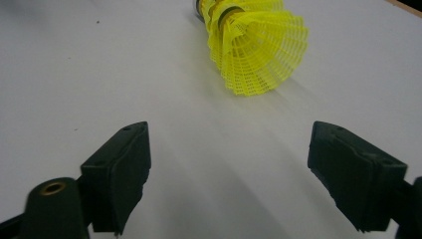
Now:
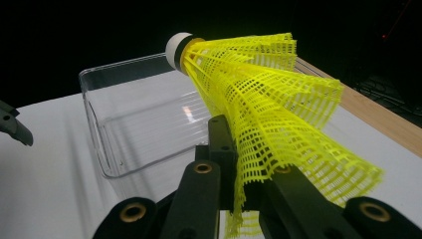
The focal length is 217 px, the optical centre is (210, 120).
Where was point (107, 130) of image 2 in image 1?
out of view
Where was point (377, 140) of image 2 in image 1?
out of view
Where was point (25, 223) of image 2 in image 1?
out of view
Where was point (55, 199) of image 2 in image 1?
out of view
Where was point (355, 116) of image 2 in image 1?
out of view
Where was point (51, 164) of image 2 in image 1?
out of view
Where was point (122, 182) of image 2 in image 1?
out of view
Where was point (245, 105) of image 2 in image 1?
moved
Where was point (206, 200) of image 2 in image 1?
on the gripper
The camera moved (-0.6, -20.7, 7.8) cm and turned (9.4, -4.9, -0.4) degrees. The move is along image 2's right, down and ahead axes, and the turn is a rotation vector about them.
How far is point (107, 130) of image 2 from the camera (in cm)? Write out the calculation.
Same point in image 1: out of view, so can't triangulate
Depth by eye ≈ 27.8 cm
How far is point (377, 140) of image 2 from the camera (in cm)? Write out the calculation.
Same point in image 1: out of view, so can't triangulate
Depth by eye ≈ 29.4 cm
